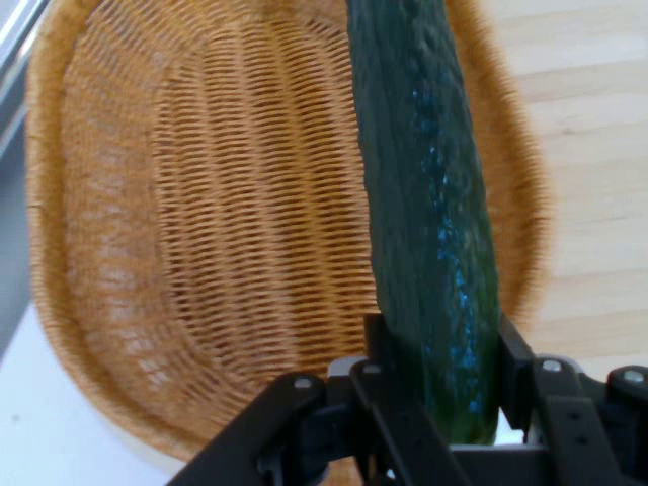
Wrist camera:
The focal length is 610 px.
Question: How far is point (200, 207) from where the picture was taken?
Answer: 375 mm

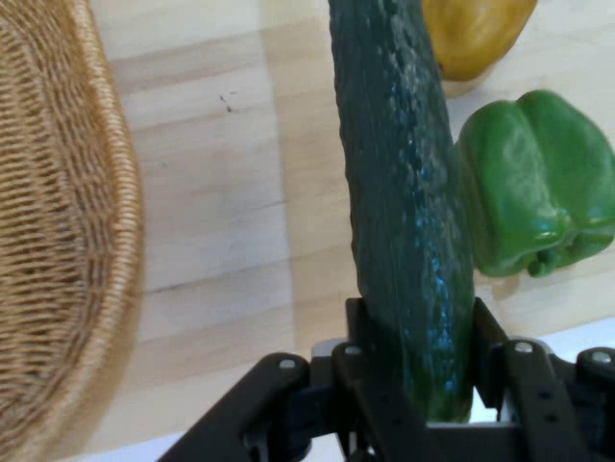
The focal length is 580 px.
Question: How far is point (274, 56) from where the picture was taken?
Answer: 345 mm

